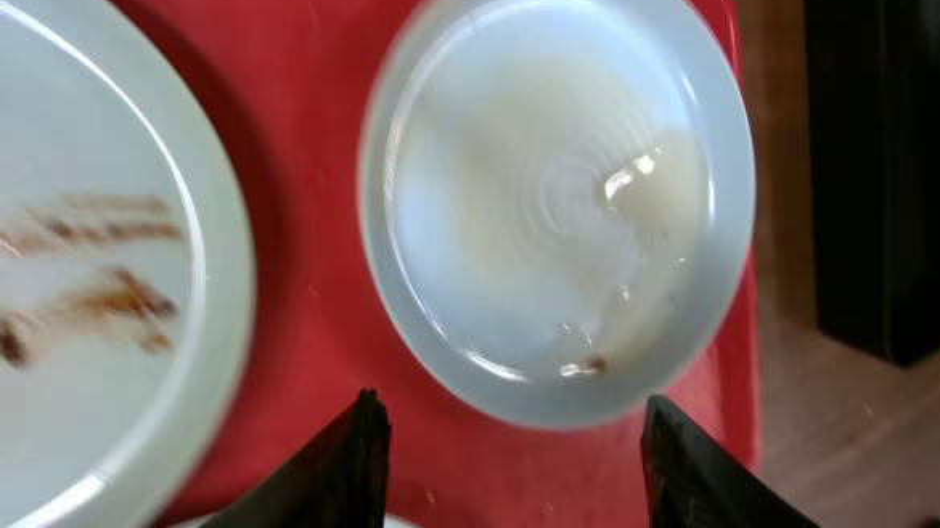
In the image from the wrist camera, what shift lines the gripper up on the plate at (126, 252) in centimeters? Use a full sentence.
To aim the arm at the plate at (126, 252), jog it 11.2 centimetres to the left and 0.3 centimetres up.
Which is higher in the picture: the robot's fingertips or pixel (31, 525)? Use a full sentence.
The robot's fingertips are higher in the picture.
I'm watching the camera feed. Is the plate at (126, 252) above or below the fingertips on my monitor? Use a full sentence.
In the image, the plate at (126, 252) is above the fingertips.
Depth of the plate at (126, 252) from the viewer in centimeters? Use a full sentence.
In this image, the depth of the plate at (126, 252) is roughly 15.0 centimetres.
